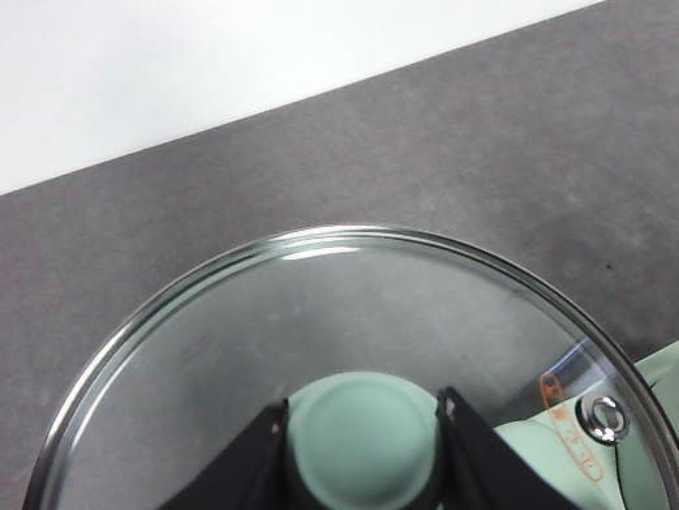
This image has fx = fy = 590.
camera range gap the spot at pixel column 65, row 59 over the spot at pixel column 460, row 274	28.2 centimetres
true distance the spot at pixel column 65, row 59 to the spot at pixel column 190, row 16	9.7 centimetres
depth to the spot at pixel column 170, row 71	49.9 centimetres
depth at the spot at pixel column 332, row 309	17.1 centimetres
